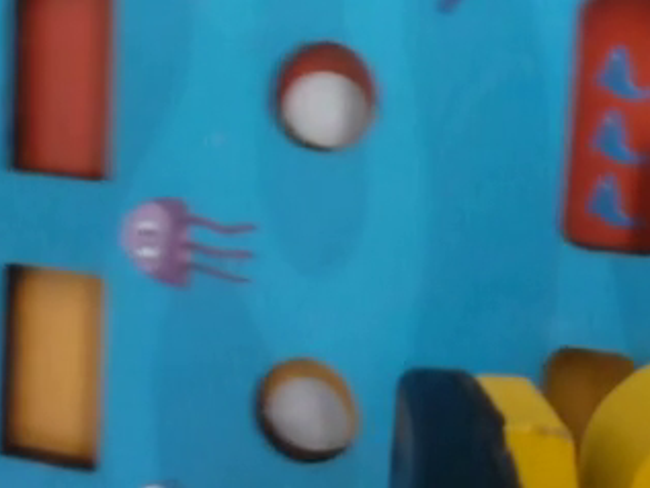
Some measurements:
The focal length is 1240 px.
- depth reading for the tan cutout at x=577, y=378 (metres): 0.137
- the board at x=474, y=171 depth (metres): 0.135
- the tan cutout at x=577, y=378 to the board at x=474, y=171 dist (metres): 0.024
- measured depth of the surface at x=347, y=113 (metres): 0.140
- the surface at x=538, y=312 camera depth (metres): 0.135
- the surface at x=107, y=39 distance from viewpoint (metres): 0.145
